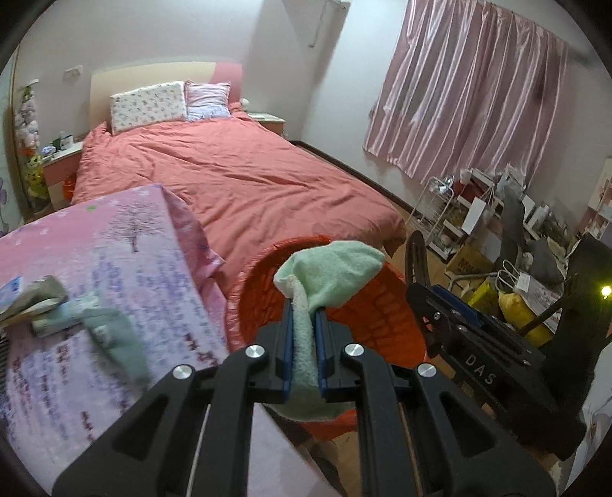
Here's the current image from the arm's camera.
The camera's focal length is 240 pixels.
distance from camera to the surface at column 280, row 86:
221 cm.
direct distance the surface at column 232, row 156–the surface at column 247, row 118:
90 cm.
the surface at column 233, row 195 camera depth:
86 cm.
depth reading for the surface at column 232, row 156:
116 cm.
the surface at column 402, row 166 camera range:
209 cm.
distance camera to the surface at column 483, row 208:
128 cm.
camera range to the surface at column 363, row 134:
234 cm.
